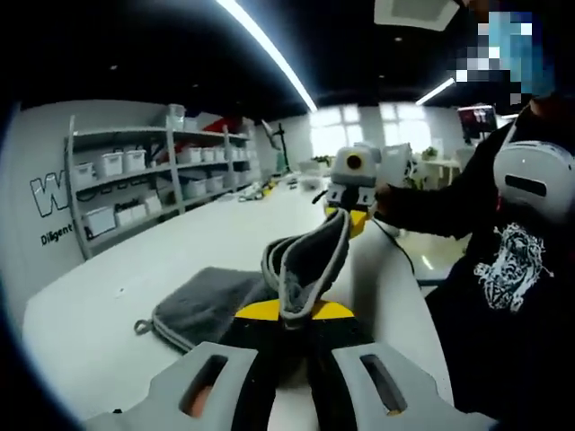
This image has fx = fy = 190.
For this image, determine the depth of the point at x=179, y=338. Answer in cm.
17.4

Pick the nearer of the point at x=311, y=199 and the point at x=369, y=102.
point at x=311, y=199

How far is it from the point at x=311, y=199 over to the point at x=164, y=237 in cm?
71.9

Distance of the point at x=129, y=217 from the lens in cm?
174.3

